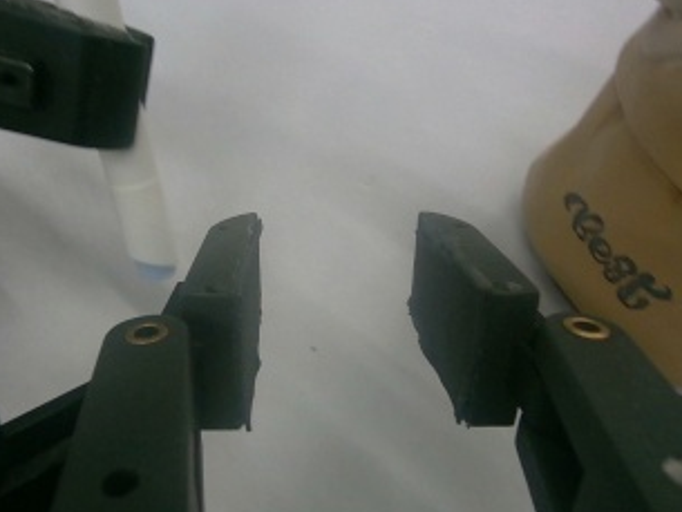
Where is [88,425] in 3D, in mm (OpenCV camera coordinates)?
(-29, 20, 54)

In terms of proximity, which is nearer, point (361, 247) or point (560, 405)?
point (560, 405)

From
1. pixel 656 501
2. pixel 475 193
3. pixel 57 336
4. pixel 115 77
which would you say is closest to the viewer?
pixel 656 501

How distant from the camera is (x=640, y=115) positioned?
0.10 m

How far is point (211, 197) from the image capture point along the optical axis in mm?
172

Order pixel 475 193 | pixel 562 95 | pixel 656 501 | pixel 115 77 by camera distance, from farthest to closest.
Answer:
1. pixel 562 95
2. pixel 475 193
3. pixel 115 77
4. pixel 656 501

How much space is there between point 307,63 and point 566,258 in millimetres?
130

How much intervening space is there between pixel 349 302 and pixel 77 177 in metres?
0.12

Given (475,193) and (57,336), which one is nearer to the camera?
(57,336)

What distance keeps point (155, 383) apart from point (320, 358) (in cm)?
8.7

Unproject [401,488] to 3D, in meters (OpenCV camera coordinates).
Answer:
(0.016, 0.061, 0.128)

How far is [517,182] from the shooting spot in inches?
6.79

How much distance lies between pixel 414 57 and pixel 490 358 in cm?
15.9

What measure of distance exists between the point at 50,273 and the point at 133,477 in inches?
5.36

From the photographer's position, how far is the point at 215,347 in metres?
0.08

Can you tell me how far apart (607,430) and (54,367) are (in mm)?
148

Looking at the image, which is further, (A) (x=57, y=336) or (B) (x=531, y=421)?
(A) (x=57, y=336)

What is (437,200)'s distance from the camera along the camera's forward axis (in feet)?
0.56

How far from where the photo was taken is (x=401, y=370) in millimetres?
142

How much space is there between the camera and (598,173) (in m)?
0.12

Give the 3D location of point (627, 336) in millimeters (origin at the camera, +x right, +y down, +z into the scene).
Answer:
(41, 12, 72)

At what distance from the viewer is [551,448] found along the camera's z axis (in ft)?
0.23

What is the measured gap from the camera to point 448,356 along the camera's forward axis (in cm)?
8.8
